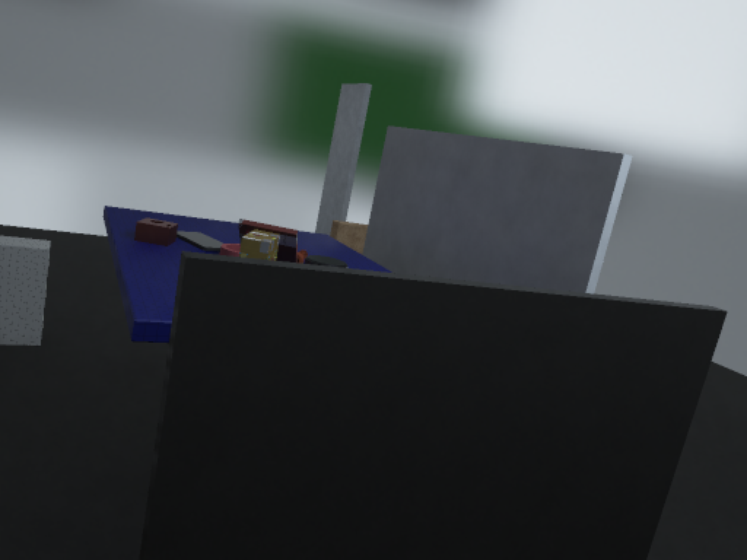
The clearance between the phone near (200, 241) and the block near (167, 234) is 0.019 metres.
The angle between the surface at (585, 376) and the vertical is 0°.
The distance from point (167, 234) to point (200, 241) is 0.090 metres.
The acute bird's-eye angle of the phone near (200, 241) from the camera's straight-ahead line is 47°.
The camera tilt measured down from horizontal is 12°.
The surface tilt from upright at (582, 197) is 0°.
